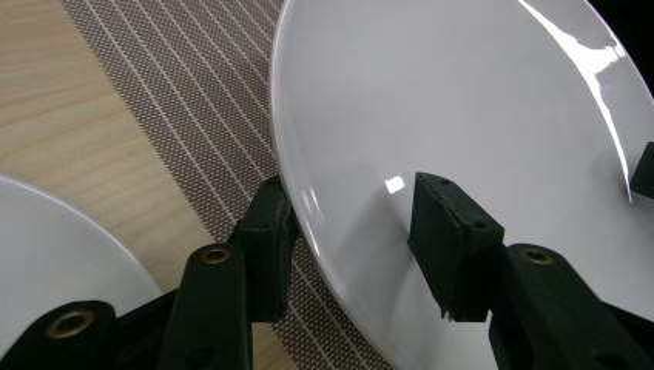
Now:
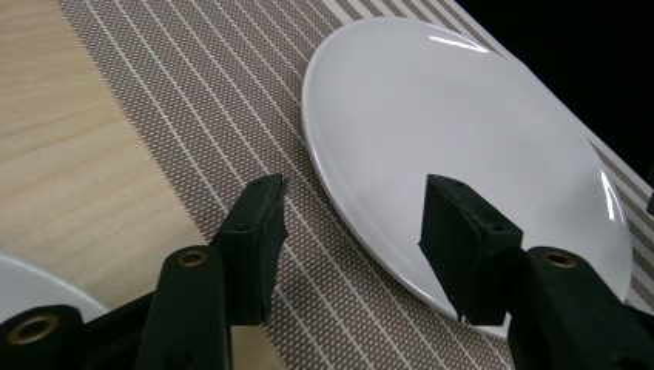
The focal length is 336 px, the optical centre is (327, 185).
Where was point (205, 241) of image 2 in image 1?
[181, 190]
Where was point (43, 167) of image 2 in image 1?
[48, 128]
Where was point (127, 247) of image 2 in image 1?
[117, 192]
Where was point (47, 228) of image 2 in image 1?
[52, 175]
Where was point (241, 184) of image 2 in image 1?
[212, 147]
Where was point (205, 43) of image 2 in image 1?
[185, 30]
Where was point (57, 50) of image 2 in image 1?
[56, 33]
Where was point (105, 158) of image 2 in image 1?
[98, 122]
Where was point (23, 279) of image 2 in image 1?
[39, 202]
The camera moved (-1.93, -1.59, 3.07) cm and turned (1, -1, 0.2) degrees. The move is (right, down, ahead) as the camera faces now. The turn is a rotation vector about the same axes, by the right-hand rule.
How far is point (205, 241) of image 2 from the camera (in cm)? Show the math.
In image 1: (181, 190)
Lens distortion: small
Corrected for the turn = (181, 190) rotated by (-1, 1, -0.2) degrees = (188, 196)
Parallax in y = 196 - 241 = -45 px
Pixels from centre = 196 - 185 = 11 px
Depth = (focal length * move down - pixels from centre * move ahead) / parallax = (336 * (-1.59) - 11 * 3.07) / (-45) = (-534.24 - 33.77) / (-45) = -568.01 / (-45) = 12.6 cm
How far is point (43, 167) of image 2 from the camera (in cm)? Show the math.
In image 1: (48, 128)
Lens distortion: small
Corrected for the turn = (48, 128) rotated by (-1, 1, -0.2) degrees = (58, 136)
Parallax in y = 136 - 167 = -31 px
Pixels from centre = 136 - 185 = -49 px
Depth = (focal length * move down - pixels from centre * move ahead) / parallax = (336 * (-1.59) - (-49) * 3.07) / (-31) = (-534.24 - (-150.43)) / (-31) = -383.81 / (-31) = 12.4 cm
